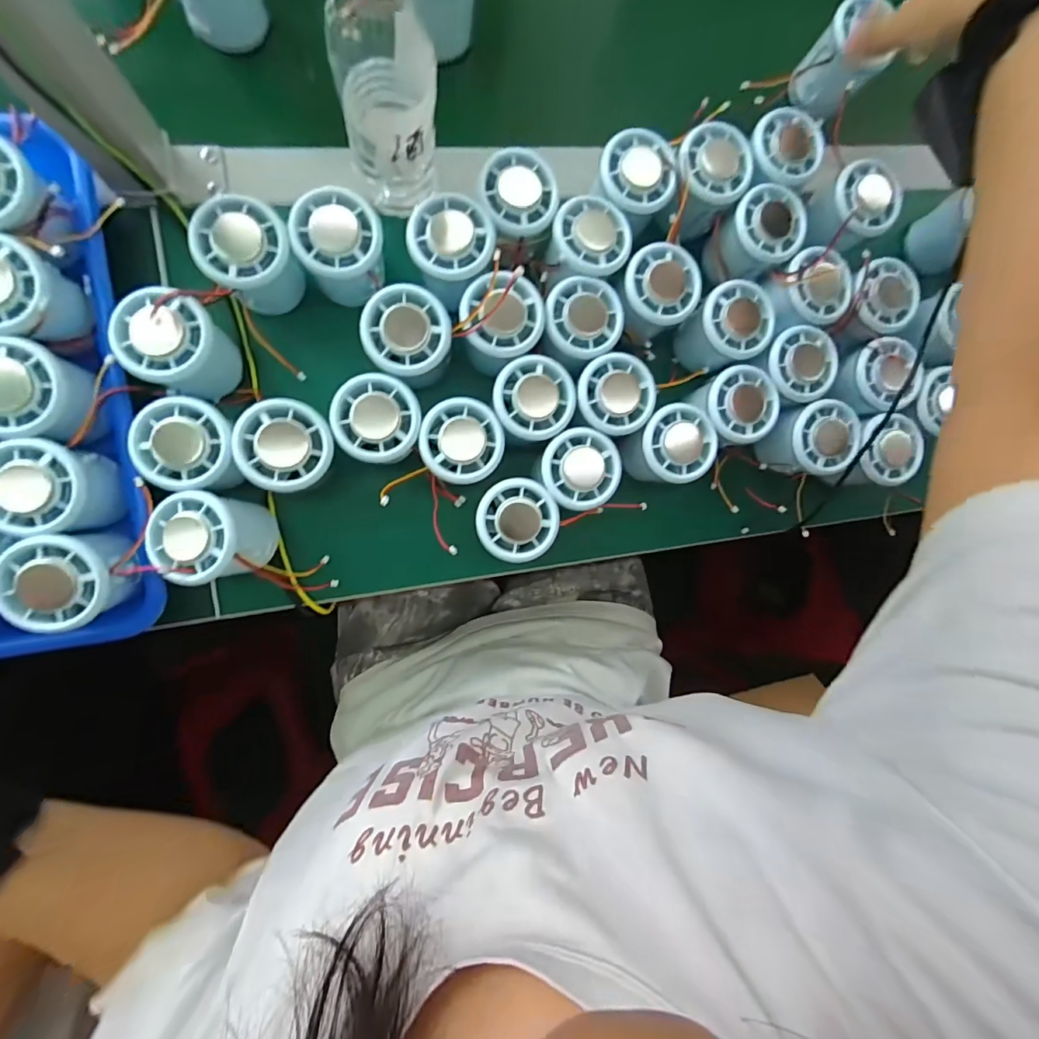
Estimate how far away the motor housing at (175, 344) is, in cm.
31.3
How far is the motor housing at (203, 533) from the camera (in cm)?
31.4
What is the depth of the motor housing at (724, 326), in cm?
37.7
